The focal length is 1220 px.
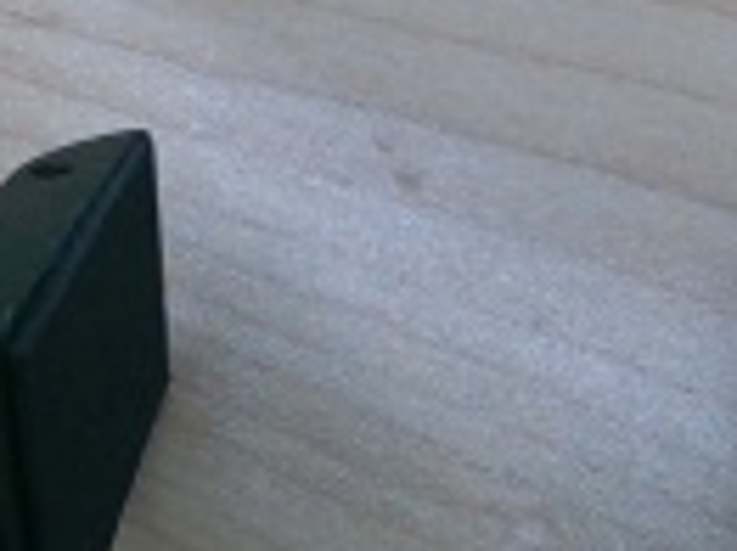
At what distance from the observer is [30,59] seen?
0.121 m

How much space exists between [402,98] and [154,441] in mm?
40

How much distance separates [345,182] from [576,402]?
1.15 inches

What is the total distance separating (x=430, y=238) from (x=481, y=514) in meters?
0.025

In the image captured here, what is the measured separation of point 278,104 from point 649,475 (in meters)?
0.049

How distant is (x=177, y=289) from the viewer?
0.362ft

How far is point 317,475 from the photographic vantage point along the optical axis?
4.05 inches

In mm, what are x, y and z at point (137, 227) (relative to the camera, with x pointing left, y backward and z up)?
(16, -86, 3)

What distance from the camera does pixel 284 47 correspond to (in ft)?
0.395

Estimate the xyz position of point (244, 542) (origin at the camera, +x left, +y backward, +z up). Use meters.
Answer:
(0.010, -0.101, -0.021)

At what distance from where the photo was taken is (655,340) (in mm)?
107

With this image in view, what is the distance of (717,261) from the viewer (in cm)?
11.0

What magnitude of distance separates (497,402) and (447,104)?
0.030m

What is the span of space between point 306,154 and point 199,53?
1.6 centimetres

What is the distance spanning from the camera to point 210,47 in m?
0.121

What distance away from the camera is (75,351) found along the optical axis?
0.074 meters

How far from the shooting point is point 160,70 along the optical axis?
120mm

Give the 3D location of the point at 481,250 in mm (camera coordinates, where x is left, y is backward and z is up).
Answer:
(-10, -111, 2)
